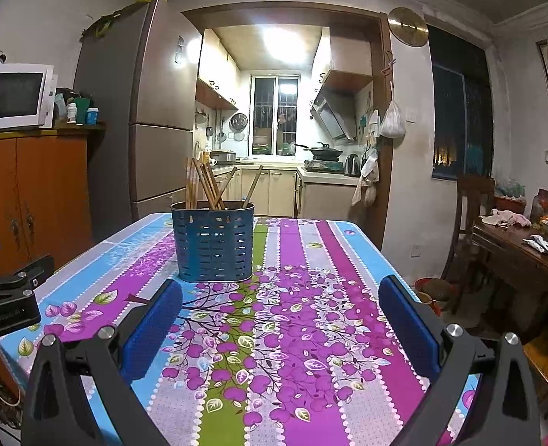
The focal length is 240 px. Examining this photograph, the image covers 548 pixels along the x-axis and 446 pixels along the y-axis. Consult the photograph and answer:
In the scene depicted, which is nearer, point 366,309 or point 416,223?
point 366,309

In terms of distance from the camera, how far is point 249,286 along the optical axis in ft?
1.425

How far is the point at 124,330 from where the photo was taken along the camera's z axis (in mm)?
70

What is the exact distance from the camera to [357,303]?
0.381 m

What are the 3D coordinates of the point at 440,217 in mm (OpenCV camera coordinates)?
(1302, -33, 1554)

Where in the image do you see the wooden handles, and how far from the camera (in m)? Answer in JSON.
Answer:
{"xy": [205, 183], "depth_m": 0.460}

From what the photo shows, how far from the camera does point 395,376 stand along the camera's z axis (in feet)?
0.728

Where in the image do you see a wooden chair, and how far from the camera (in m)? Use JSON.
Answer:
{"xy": [470, 214], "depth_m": 1.460}

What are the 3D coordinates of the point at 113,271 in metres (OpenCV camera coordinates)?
(-0.351, 0.108, 0.431)

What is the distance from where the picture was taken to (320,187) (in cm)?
182.0

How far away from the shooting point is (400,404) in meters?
0.179

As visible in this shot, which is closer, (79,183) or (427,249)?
(79,183)

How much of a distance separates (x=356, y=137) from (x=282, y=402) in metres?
2.439

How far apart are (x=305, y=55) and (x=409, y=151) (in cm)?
216.7

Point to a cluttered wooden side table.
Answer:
(529, 253)

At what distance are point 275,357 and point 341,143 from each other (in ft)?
9.211

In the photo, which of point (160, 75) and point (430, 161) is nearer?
point (160, 75)

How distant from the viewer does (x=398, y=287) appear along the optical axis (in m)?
0.094

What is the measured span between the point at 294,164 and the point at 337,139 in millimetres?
838

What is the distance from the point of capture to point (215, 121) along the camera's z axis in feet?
11.353
